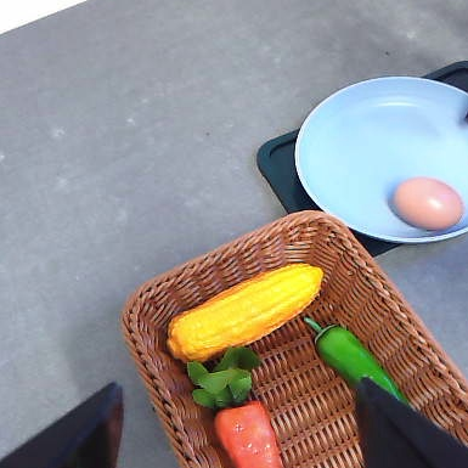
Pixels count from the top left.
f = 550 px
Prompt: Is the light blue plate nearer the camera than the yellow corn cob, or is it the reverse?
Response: The yellow corn cob

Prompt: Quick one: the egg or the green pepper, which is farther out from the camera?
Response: The egg

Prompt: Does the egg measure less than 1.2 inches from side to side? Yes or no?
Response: No

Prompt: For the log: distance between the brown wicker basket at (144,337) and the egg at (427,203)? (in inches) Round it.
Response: 11 inches

